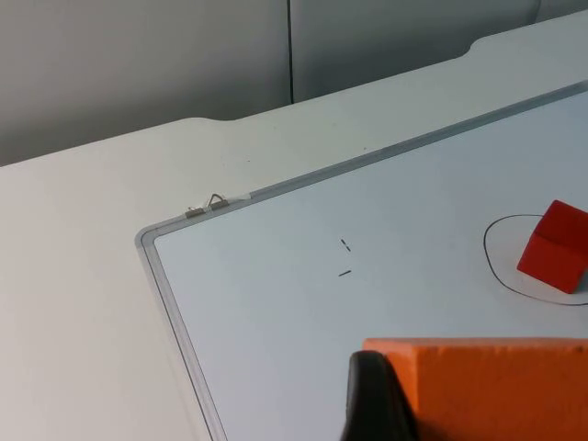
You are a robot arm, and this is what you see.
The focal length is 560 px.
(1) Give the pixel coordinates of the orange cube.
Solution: (496,386)
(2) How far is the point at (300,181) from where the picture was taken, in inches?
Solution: 24.1 in.
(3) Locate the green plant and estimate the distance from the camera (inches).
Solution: Not in this picture.
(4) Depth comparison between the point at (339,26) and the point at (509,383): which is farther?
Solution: The point at (339,26).
